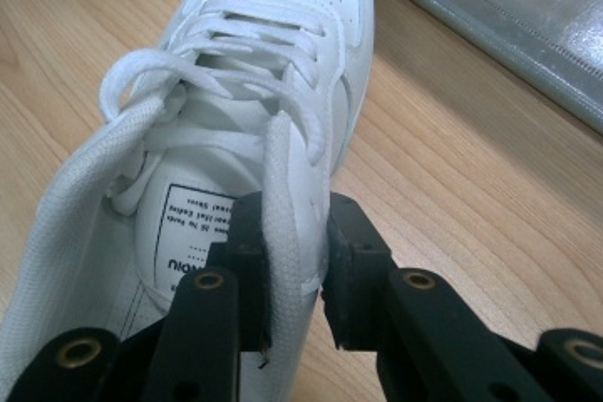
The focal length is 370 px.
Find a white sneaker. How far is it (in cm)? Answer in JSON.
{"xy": [230, 126], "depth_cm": 10.8}
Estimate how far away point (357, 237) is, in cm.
7.9
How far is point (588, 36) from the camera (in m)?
0.206
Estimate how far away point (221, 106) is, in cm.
10.6
